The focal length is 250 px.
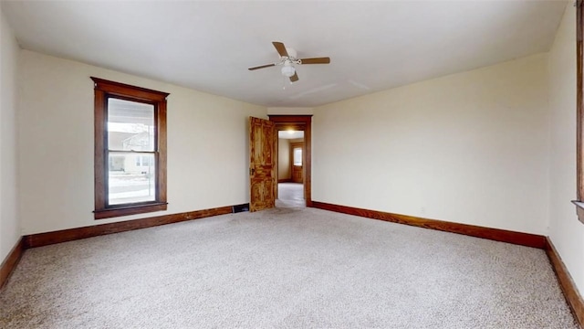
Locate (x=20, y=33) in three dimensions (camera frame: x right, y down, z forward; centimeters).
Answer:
(-304, -147, 276)

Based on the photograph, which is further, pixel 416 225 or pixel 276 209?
pixel 276 209

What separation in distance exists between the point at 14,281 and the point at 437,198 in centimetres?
537

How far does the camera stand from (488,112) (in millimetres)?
3625

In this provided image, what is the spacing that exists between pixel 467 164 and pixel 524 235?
1157 mm

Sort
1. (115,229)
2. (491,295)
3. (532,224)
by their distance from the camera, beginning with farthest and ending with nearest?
1. (115,229)
2. (532,224)
3. (491,295)

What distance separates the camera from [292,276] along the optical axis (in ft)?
7.80

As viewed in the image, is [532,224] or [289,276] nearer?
[289,276]

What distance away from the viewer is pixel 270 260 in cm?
276

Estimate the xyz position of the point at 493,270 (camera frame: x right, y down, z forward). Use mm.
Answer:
(2052, 1084, 2508)

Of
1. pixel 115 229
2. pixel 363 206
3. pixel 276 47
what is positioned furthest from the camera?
pixel 363 206

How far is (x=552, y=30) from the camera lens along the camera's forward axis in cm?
267

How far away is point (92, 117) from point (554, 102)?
242 inches

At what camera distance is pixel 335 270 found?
2.50 metres

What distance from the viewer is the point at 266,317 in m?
1.75

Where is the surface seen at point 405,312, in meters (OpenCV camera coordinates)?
(0.83, 1.08, 1.80)

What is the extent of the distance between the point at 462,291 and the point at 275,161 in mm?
4698

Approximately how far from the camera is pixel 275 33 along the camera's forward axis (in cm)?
270

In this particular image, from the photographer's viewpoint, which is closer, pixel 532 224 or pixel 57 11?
pixel 57 11

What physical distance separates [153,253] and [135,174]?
6.31 feet

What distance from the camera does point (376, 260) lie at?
2785 millimetres

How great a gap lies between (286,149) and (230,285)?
1125 centimetres

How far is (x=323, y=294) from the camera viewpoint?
2.04 metres
